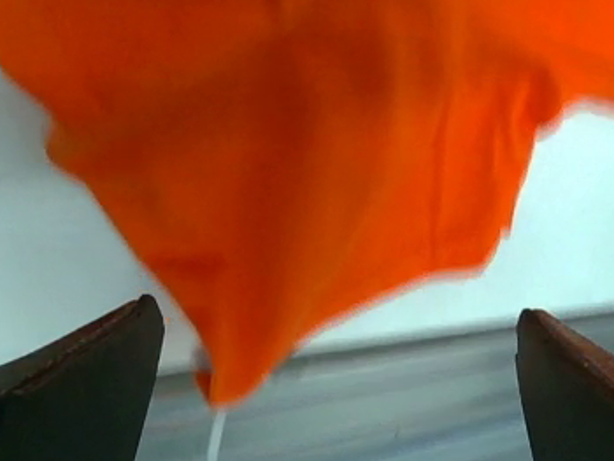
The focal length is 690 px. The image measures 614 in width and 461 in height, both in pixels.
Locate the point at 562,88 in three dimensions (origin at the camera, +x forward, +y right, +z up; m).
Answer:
(0.247, 0.094, 0.053)

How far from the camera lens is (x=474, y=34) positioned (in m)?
0.218

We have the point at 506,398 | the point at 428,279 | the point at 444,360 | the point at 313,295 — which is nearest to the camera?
the point at 313,295

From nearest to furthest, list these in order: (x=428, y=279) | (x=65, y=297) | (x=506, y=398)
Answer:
(x=65, y=297) < (x=428, y=279) < (x=506, y=398)

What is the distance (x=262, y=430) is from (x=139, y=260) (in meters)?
0.108

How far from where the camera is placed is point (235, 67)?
19.4 centimetres

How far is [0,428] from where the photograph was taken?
0.291 feet

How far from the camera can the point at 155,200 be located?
0.687 ft

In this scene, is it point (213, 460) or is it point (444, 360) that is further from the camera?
point (444, 360)

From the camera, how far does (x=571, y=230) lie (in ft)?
1.034

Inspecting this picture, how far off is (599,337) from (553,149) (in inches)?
6.03

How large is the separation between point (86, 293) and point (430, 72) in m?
0.130

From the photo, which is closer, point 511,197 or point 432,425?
point 511,197

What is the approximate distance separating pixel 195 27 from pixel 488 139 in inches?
4.63

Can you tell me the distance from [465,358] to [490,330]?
0.061ft

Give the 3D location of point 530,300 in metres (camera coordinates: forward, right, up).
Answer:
(0.332, 0.111, -0.035)

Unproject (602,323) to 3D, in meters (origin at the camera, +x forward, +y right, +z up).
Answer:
(0.375, 0.167, -0.053)

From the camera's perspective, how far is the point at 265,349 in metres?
0.235

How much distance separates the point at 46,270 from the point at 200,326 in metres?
0.051

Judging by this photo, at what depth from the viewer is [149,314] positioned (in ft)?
0.475

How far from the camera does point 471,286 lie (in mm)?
306

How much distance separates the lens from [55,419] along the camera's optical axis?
10.3 cm

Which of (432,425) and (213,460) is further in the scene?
(432,425)
